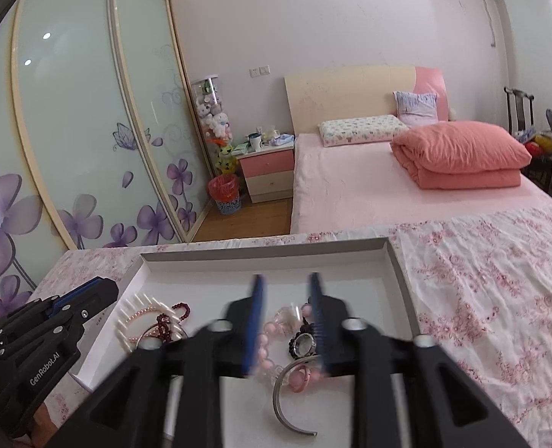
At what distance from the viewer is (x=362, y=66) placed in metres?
1.552

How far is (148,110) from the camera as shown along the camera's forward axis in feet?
4.339

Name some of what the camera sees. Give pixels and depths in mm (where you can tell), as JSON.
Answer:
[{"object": "flowered cloth", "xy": [489, 279]}, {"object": "pearl necklace", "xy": [135, 309]}, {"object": "silver cuff", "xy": [276, 396], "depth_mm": 136}, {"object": "pink bead bracelet", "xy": [263, 350]}, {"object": "watch", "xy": [304, 344], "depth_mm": 178}]

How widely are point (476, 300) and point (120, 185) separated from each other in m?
1.485

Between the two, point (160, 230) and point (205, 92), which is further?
point (205, 92)

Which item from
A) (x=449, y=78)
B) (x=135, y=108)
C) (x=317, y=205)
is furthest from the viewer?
(x=449, y=78)

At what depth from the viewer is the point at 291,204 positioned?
6.215 ft

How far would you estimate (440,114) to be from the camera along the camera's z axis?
61.12 inches

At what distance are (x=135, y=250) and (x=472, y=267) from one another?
52.2cm

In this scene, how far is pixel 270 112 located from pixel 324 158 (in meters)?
0.874

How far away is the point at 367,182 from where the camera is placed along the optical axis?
104.2cm

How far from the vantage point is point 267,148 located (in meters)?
1.788

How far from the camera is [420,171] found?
2.935 feet

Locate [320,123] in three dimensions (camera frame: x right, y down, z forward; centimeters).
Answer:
(37.3, -85.8, 184.9)

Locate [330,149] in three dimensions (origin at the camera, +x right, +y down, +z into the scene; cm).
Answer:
(36.2, -50.3, 149.5)

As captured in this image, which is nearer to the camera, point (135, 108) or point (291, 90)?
point (135, 108)

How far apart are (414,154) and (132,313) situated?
1.198 m

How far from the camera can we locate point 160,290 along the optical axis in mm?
275
